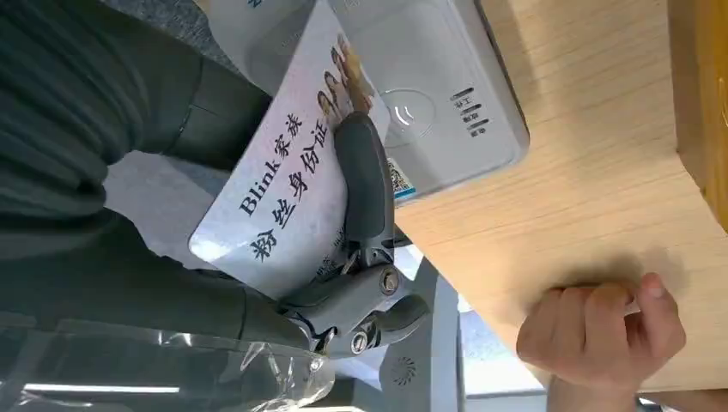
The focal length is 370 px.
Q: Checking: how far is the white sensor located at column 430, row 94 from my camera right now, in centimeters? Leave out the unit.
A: 14.3
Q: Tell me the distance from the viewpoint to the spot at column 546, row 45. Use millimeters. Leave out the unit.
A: 153
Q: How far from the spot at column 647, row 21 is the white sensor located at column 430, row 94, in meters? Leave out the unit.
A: 0.089
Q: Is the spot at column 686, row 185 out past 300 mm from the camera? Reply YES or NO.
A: NO
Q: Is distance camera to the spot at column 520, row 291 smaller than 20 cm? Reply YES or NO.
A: NO
